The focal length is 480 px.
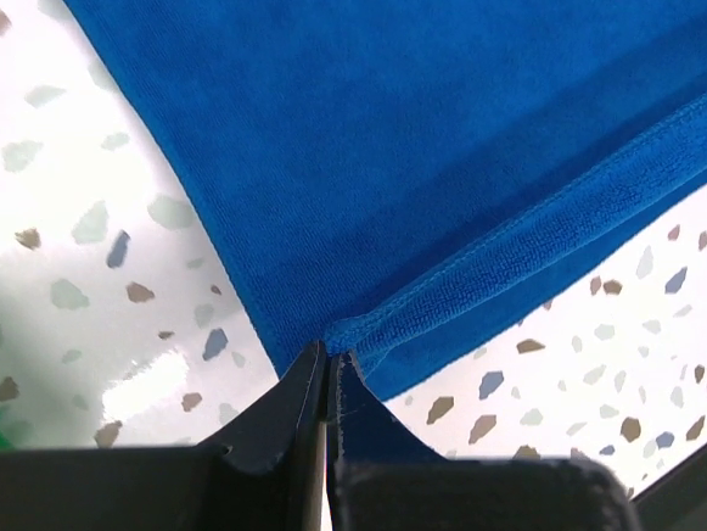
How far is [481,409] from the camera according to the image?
263mm

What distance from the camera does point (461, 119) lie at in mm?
213

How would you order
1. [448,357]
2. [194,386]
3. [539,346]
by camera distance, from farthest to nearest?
1. [539,346]
2. [448,357]
3. [194,386]

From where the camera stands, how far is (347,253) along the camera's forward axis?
0.204m

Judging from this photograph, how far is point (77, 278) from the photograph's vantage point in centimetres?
19.6

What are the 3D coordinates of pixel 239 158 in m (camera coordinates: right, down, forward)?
(-0.047, -0.044, 0.196)

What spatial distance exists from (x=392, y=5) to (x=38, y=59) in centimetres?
14.2

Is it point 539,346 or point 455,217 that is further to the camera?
point 539,346

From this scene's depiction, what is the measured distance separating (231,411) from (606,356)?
0.217 metres

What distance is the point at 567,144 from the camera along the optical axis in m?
0.221

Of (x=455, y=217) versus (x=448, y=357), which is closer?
(x=455, y=217)

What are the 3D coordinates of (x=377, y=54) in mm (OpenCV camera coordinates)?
(10, -90, 204)

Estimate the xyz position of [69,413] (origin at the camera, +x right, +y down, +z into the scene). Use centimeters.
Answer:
(-12.4, 6.5, 20.4)

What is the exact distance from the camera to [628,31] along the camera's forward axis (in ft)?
0.737

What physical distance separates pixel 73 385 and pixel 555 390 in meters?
0.251

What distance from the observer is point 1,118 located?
0.180m

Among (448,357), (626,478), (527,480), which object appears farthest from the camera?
(626,478)

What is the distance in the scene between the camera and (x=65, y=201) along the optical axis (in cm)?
19.0

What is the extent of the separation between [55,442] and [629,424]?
0.320 meters

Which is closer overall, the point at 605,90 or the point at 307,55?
the point at 307,55

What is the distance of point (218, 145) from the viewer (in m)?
0.194

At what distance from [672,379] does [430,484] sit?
0.338 meters

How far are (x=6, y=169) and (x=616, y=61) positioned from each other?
27.0 centimetres
